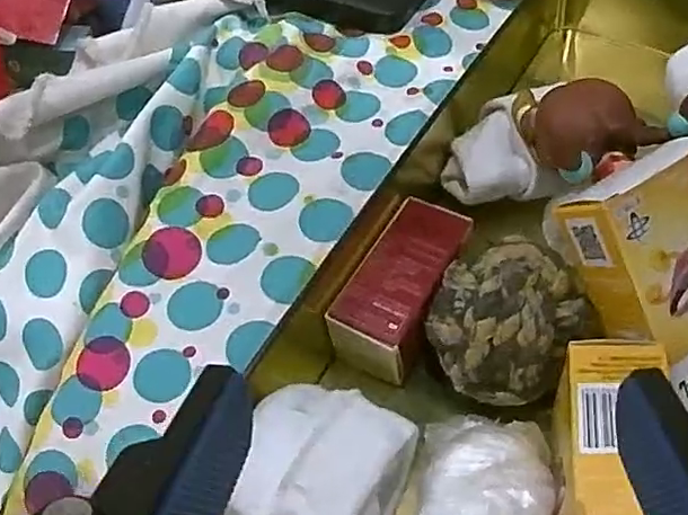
**length the red box at (377, 313) please
A) 104 mm
B) 66 mm**
B

**To grasp the red box at (377, 313), what opening width is needed?
A) 28 mm
B) 51 mm**
A

**If I'm looking through this camera, how far away is the gold tin tray at (597, 18)?
A) 368 mm
B) 652 mm**
A

